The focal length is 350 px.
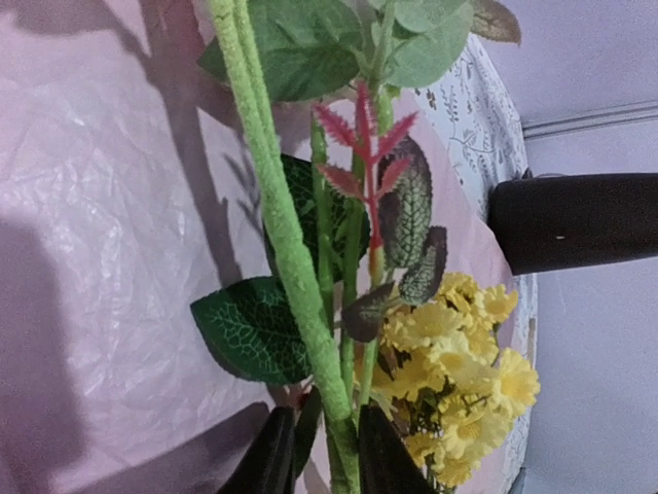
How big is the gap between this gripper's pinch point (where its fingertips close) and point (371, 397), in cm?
2.8

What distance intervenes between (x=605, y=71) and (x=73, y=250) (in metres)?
0.707

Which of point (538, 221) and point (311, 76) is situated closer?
point (311, 76)

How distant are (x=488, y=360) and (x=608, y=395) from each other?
66.0 cm

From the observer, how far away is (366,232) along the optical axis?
0.084m

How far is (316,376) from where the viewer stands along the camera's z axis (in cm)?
8.3

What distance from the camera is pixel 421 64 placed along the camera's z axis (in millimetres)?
84

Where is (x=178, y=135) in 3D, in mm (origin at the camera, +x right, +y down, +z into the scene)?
(-40, -29, 86)

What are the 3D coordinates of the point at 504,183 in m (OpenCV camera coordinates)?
(0.175, -0.057, 0.310)

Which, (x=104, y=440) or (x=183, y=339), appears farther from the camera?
(x=183, y=339)

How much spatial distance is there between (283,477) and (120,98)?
100mm

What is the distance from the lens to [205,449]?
0.081 meters

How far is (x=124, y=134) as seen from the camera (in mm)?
74

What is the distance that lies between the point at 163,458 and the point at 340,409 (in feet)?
0.158

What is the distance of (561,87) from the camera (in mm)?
498

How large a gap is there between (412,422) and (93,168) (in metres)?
0.130

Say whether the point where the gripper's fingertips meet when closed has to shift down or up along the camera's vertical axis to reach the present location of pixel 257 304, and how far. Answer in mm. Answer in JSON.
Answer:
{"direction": "up", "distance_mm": 35}

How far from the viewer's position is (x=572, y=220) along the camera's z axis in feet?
0.838

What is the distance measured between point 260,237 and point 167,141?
39 mm

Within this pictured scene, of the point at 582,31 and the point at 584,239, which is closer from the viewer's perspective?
the point at 584,239

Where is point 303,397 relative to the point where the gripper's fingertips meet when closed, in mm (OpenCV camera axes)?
(-8, 1, 17)

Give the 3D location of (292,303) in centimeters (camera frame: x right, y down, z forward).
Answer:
(-0.8, 1.4, 8.0)

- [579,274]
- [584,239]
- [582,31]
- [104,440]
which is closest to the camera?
[104,440]

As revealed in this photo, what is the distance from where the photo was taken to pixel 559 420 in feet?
1.750

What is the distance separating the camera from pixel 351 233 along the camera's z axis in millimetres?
84

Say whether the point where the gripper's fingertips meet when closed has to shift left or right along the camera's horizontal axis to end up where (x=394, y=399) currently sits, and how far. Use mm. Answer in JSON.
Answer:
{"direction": "right", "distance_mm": 26}

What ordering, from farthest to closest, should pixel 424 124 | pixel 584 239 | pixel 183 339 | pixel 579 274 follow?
pixel 579 274
pixel 584 239
pixel 424 124
pixel 183 339
